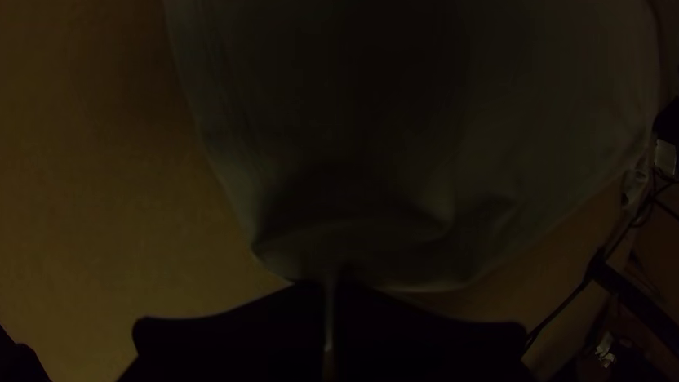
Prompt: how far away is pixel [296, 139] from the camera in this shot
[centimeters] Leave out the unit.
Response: 9.6

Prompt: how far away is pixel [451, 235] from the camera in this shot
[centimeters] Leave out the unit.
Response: 12.7

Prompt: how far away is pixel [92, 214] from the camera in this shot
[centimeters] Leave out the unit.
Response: 9.0

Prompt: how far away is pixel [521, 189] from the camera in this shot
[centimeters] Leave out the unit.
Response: 13.3

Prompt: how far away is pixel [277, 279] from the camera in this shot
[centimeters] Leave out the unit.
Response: 11.9

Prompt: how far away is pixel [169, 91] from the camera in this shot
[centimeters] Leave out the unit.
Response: 8.6

